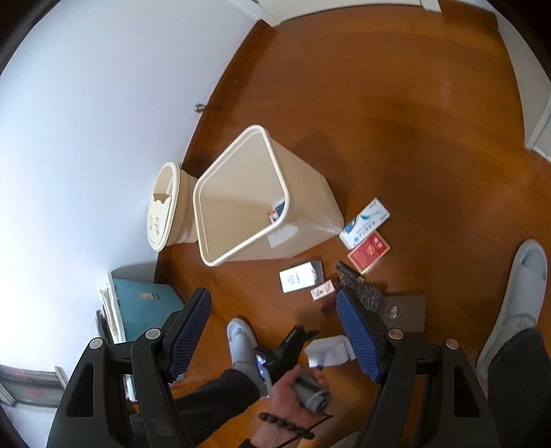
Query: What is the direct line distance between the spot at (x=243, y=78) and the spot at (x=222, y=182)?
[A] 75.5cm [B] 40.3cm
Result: [A]
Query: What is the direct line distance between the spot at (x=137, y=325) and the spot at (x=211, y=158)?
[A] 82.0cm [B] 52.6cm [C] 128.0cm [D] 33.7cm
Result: [A]
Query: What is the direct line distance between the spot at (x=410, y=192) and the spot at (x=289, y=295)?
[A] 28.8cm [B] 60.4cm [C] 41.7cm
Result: [C]
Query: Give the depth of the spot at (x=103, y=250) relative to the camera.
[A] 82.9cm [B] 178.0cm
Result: [A]
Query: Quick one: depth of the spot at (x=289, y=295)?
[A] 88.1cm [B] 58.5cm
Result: [B]
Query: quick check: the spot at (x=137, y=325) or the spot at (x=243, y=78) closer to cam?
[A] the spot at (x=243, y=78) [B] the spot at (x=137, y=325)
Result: [B]
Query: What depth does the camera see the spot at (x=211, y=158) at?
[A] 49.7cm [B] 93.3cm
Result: [B]
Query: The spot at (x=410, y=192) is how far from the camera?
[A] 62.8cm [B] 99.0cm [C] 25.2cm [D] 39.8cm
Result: [D]
